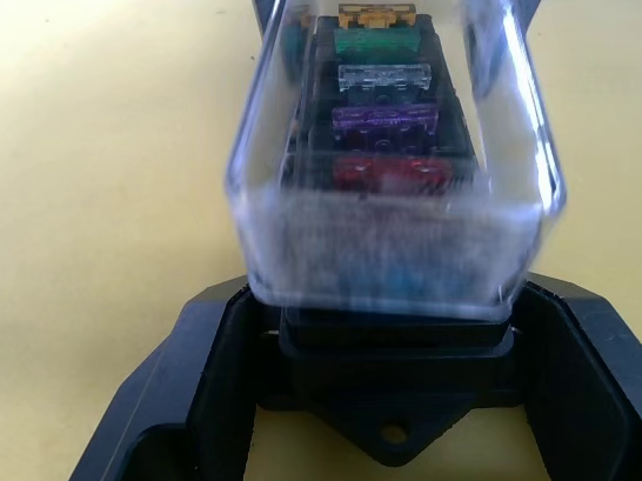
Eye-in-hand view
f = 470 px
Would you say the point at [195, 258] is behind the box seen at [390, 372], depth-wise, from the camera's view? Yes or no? yes
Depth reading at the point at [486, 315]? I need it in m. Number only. 0.067
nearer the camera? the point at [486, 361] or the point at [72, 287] point at [486, 361]
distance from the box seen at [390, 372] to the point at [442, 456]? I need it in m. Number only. 0.024
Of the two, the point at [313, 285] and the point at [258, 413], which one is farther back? point at [258, 413]
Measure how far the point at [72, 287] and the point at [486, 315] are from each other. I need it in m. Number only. 0.100
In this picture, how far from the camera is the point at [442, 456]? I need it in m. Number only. 0.083
